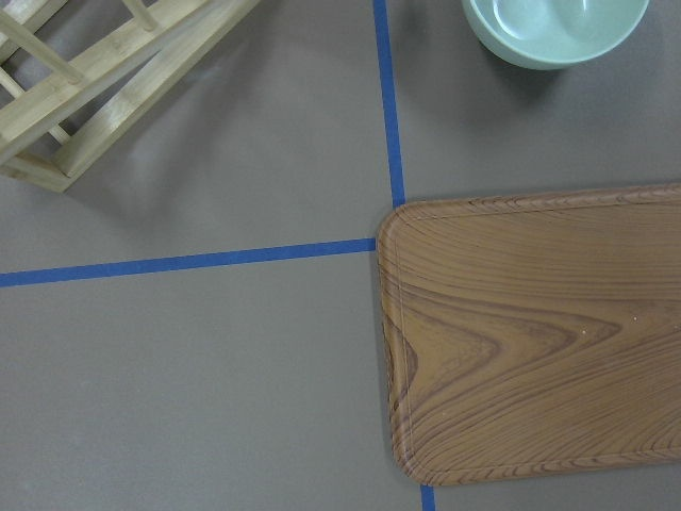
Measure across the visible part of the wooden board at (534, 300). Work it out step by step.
Physical size ≈ 21.2 cm
Edge pixels: (527, 197), (547, 473)
Size in the image = √((547 - 527)² + (473 - 197)²) = 277 px
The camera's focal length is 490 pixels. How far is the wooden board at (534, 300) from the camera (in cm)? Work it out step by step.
Distance from the camera = focal length × physical size / size in the image = 490 × 21.2 / 277 = 37.5 cm
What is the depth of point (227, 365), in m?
0.383
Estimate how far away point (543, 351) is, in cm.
37.9
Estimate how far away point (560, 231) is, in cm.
38.1
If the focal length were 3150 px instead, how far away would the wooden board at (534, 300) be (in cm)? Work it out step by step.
Distance from the camera = focal length × physical size / size in the image = 3150 × 21.2 / 277 = 241.1 cm
